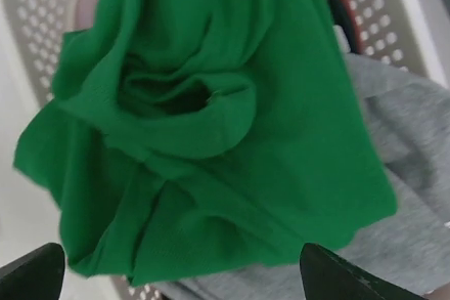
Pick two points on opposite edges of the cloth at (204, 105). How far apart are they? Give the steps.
True span ≈ 19.0 cm
Opposite edges: (18, 168), (342, 60)
Span in the image = √((342 − 18)² + (168 − 60)²) = 342 px
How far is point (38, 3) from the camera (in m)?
0.269
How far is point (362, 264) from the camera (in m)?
0.217
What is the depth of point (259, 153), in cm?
19.4
